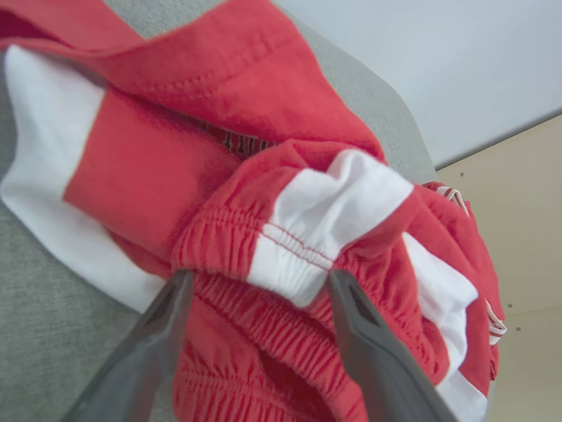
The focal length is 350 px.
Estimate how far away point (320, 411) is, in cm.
11.2
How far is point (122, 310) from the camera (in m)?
0.11
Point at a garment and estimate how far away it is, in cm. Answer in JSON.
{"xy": [146, 196], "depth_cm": 10.2}
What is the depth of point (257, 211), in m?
0.10
